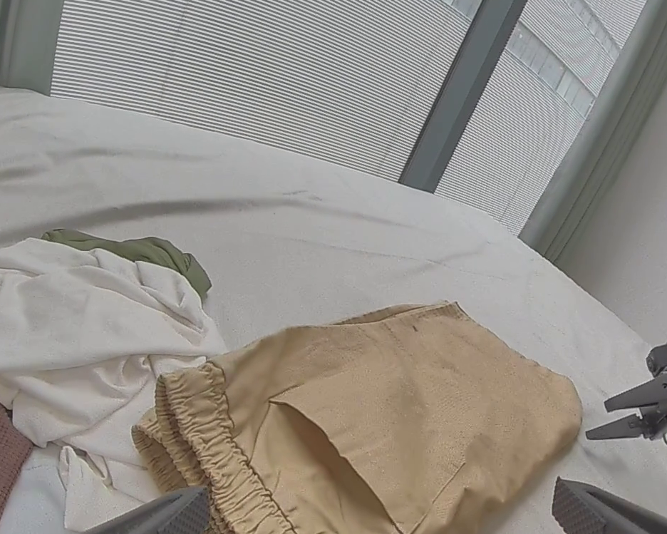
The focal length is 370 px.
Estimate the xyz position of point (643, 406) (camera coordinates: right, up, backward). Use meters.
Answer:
(0.350, -0.152, -0.312)

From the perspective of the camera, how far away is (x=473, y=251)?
0.89m

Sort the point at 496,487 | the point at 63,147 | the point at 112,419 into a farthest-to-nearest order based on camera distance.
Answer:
the point at 63,147 > the point at 496,487 > the point at 112,419

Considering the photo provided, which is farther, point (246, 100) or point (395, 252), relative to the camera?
point (246, 100)

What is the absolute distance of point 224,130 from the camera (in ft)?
3.84

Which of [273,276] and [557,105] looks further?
[557,105]

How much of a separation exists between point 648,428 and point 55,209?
740 millimetres

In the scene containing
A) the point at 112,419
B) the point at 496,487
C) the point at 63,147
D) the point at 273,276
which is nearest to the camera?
the point at 112,419

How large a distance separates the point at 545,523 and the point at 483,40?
1.53 m

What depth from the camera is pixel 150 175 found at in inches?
22.36

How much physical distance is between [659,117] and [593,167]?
555 mm

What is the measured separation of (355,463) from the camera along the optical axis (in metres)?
0.19

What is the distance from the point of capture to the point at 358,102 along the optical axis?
4.266ft

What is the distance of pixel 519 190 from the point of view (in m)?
1.68

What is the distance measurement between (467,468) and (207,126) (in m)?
1.19

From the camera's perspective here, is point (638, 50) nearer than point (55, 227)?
No

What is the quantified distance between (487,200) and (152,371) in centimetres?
169.6

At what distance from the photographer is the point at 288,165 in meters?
0.96

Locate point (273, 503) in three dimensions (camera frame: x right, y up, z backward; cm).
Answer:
(-3.0, -11.1, -15.3)

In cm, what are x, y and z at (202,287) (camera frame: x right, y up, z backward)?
(-12.8, -1.9, -35.3)

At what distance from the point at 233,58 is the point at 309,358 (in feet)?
3.64

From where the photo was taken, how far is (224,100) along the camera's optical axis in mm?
1122

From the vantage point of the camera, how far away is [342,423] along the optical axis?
215mm
